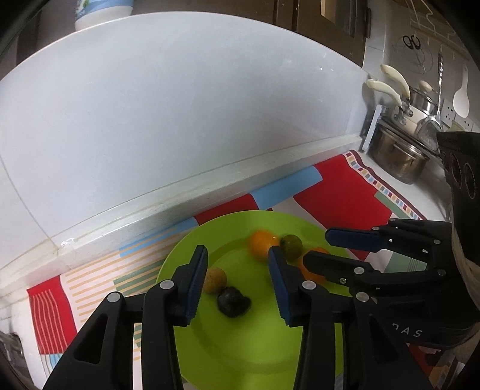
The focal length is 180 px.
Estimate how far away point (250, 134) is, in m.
0.23
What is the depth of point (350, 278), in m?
0.09
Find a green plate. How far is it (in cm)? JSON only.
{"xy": [252, 351], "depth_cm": 12.7}
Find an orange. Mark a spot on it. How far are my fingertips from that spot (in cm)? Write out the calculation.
Where the fingertips would meet: at (237, 251), depth ≈ 13.1 cm
Orange: at (262, 240), depth ≈ 18.9 cm
Ahead = object depth − fingertip depth = 18.9 − 13.1 = 5.8 cm
Right of the fingertips ≈ 2.6 cm
Down from the fingertips ≈ 0.4 cm
Distance = √(ahead² + right² + down²) = √(5.8² + 2.6² + 0.4²) = 6.4 cm
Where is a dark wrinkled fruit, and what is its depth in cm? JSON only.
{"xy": [232, 304], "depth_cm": 14.2}
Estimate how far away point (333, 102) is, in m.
0.28
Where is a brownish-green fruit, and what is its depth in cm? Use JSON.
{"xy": [290, 244], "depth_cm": 19.0}
